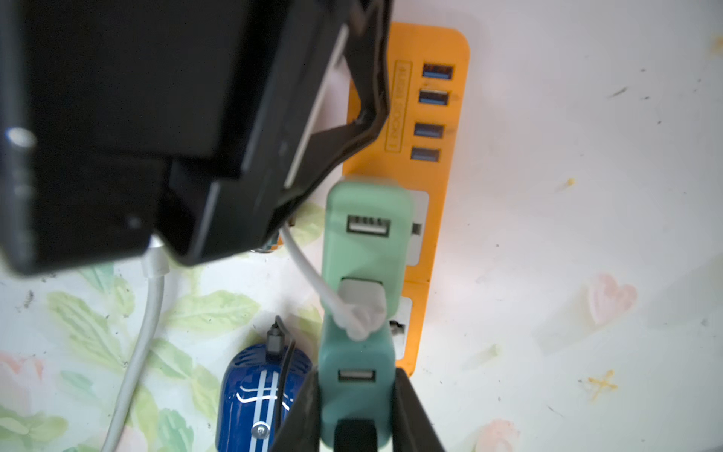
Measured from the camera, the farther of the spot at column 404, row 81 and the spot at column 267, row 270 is the spot at column 267, row 270.
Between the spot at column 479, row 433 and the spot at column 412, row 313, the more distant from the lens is the spot at column 479, row 433.
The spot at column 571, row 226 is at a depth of 6.5in.
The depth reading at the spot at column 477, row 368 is 7.3in.
